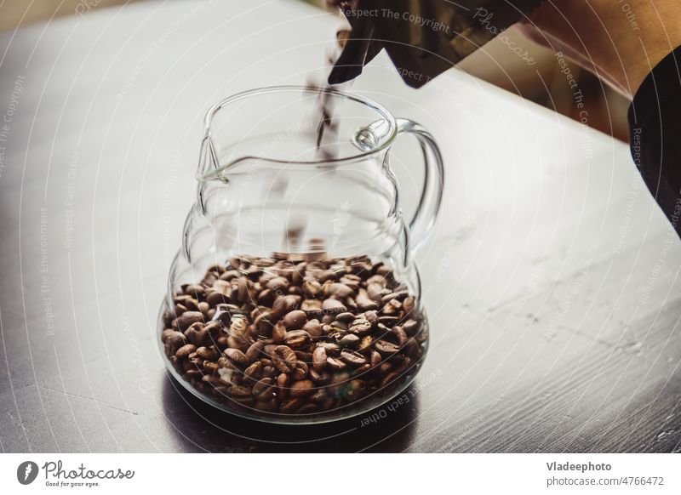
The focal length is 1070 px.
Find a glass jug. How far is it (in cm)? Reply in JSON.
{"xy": [299, 259], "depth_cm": 48.0}
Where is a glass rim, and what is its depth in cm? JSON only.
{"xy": [311, 89], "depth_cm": 49.2}
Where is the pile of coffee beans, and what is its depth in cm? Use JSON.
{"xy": [294, 332], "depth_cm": 44.5}
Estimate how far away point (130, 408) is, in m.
0.46
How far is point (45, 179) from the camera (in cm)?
60.4
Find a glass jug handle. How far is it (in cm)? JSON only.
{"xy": [428, 183], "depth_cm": 50.3}
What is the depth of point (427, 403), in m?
0.47
